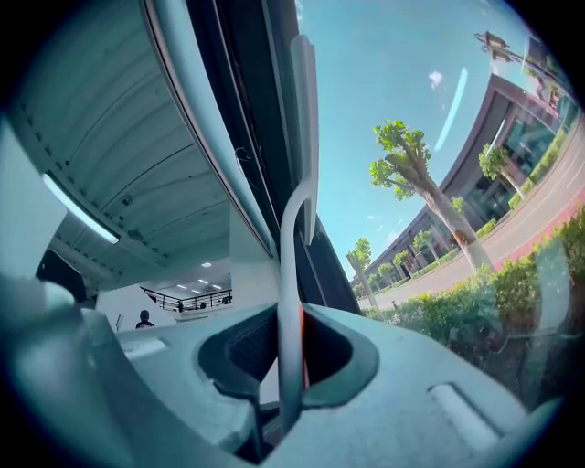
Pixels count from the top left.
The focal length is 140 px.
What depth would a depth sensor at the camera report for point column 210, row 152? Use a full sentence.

The camera sees point column 210, row 152 at a depth of 19.4 centimetres.

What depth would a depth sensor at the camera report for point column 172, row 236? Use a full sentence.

The camera sees point column 172, row 236 at a depth of 157.0 centimetres.

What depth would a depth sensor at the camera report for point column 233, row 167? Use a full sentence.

The camera sees point column 233, row 167 at a depth of 26.1 centimetres.

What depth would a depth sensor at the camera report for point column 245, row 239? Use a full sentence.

The camera sees point column 245, row 239 at a depth of 66.1 centimetres.

